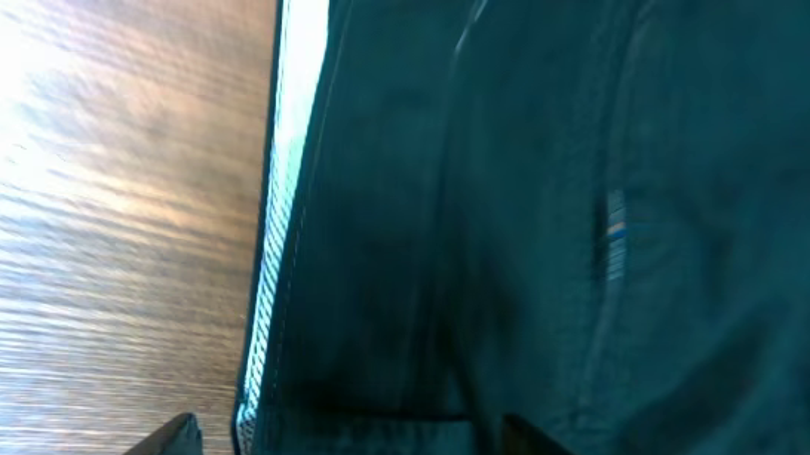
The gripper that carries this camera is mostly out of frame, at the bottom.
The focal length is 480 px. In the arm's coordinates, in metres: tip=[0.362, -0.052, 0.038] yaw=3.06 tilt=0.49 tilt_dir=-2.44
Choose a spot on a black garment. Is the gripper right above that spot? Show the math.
Black garment: at (555, 246)
Spot straight below the gripper: (291, 364)
Error right in the image ≈ 0.095 m
Error up in the image ≈ 0.033 m
Image right, in the arm's axes = (cos(yaw), sin(yaw)) = (cos(3.06), sin(3.06)) = (-0.997, 0.082)
Image up, in the arm's axes = (-sin(yaw), cos(yaw)) = (-0.082, -0.997)
Move = error right × image right + error up × image up = 0.095 × (-0.997, 0.082) + 0.033 × (-0.082, -0.997) = (-0.097, -0.025) m
Target = tip + move = (0.362, -0.052) + (-0.097, -0.025) = (0.265, -0.077) m
Distance to move = √((-0.097)² + (-0.025)²) = 0.100 m
Lined up (within 0.02 m)? 0.100 ≥ 0.02, so no
